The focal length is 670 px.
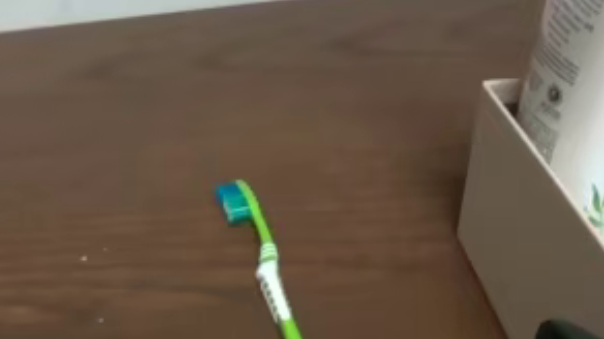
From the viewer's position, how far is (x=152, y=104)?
0.47 meters

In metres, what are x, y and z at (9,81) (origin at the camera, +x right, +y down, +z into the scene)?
(-0.231, -0.069, 0.500)

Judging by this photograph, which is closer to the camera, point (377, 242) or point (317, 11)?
point (377, 242)

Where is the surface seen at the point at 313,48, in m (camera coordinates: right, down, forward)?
(0.007, -0.098, 0.544)

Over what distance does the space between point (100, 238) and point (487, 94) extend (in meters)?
0.21

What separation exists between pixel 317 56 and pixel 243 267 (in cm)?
23.3

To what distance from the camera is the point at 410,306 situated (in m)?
0.33

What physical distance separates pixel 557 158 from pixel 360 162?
6.36 inches

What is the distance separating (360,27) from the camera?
1.890 ft

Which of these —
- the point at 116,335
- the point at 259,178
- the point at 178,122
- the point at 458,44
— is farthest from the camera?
the point at 458,44

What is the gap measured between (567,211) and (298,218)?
6.31 inches

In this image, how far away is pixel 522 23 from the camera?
0.58m

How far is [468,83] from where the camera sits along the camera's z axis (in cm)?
49.9

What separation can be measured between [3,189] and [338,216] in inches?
7.99

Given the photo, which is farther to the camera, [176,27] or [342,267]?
[176,27]

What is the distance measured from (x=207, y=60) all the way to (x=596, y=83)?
33.3 cm

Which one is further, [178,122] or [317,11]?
[317,11]

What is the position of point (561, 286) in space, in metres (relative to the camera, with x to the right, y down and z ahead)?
(0.091, 0.041, 0.262)

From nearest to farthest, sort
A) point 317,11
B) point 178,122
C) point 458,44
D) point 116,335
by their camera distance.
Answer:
point 116,335, point 178,122, point 458,44, point 317,11

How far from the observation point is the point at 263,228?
0.36 metres

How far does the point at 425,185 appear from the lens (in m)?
0.41

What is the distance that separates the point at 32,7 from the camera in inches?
22.40

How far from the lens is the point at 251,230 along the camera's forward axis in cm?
37.1
